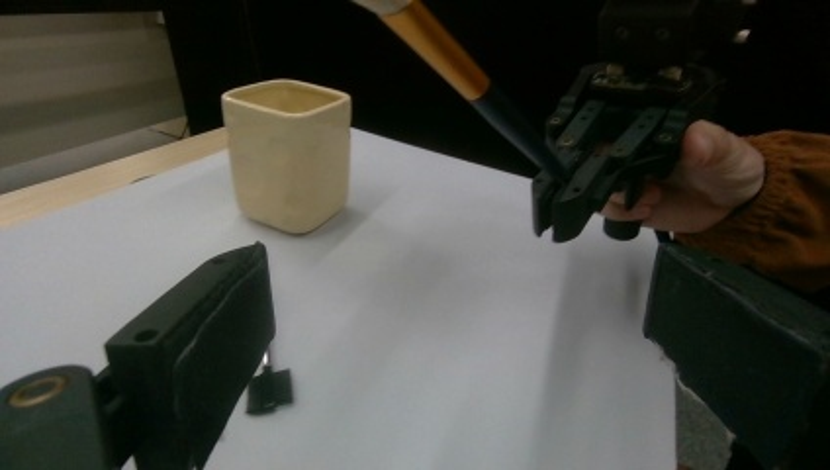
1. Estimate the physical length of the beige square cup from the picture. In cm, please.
13.8
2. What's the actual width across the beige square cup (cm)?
9.8
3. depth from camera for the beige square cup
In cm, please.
30.9
